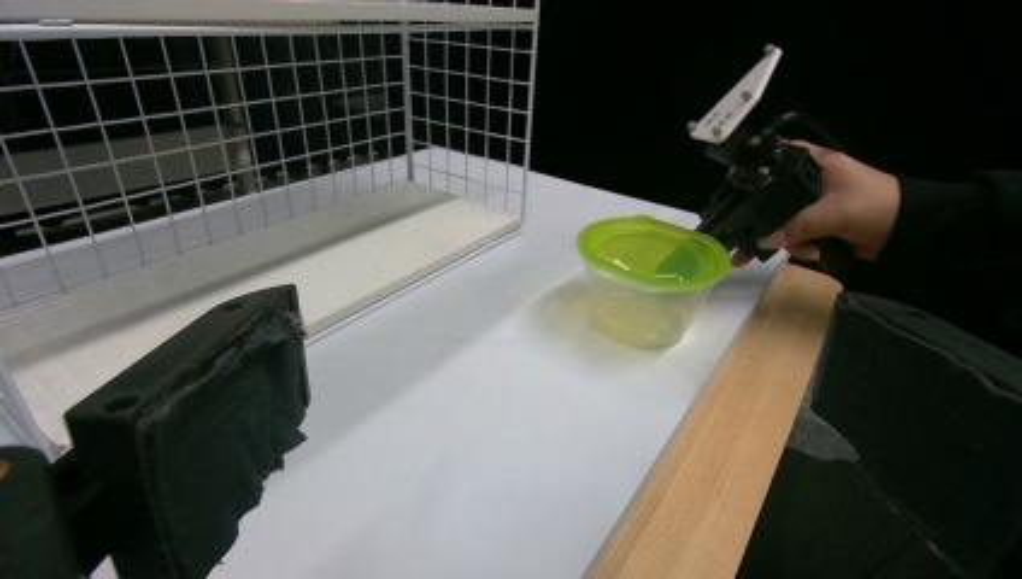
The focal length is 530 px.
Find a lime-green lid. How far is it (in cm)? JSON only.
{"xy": [666, 259], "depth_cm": 39.1}
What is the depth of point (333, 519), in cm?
23.5
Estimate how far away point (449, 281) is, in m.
0.431
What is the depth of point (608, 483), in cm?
26.4
